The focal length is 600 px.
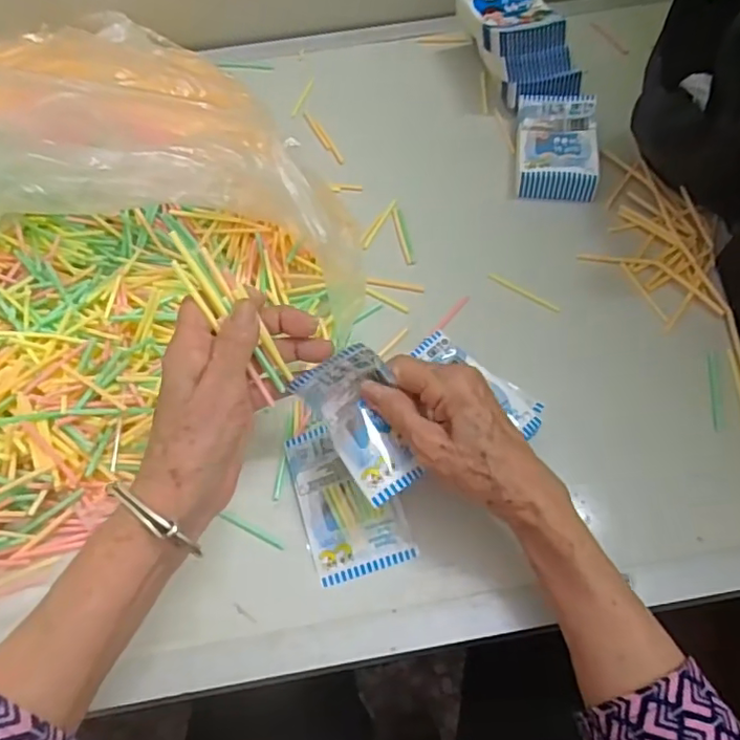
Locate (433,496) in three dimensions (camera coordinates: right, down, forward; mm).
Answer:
(43, 85, 406)

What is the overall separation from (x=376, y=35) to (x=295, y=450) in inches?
20.04

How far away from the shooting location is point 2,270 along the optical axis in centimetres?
48.5

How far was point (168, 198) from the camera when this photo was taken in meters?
0.42

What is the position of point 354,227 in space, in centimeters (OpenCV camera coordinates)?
(-1.3, -12.3, 52.2)

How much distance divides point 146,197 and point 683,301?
416 mm

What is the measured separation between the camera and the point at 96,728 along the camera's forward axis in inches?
36.23

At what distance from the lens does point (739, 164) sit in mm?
428

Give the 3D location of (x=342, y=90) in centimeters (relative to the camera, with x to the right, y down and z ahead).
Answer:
(-2.9, -29.3, 63.0)

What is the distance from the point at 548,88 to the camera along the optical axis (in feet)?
1.85

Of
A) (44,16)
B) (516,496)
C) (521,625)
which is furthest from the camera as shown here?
(44,16)

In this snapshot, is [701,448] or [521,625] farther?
[701,448]

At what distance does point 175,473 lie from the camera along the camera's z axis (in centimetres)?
29.0

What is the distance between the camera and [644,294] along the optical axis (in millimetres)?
476

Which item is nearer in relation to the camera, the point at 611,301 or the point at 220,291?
the point at 220,291

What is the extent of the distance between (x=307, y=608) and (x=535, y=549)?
151 millimetres

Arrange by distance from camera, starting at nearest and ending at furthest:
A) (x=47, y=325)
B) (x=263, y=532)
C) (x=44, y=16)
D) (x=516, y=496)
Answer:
1. (x=516, y=496)
2. (x=263, y=532)
3. (x=47, y=325)
4. (x=44, y=16)

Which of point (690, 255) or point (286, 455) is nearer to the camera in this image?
point (286, 455)

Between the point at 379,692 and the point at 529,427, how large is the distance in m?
0.69

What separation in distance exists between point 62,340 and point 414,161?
0.35 m

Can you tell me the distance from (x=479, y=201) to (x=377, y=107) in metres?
0.17

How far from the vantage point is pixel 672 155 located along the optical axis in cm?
45.8

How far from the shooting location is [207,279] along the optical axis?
1.106 feet
